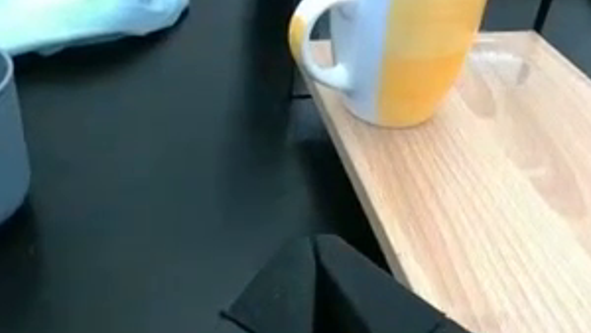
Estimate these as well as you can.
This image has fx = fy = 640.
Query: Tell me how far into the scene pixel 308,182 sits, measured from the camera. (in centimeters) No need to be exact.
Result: The depth is 43 cm.
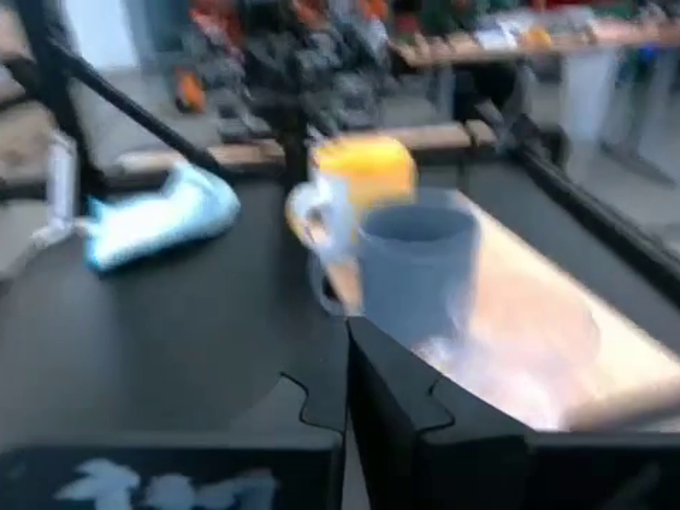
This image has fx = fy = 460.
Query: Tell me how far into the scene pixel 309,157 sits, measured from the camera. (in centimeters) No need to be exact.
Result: The depth is 76 cm.
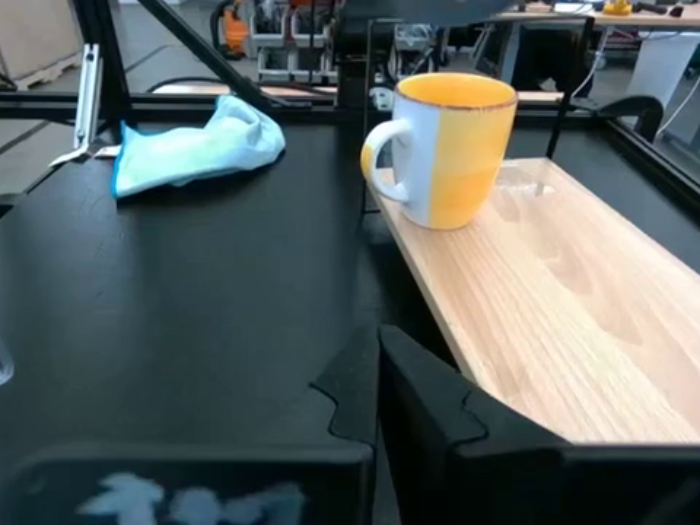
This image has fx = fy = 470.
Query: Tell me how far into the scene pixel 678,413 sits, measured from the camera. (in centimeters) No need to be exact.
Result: The depth is 25 cm.
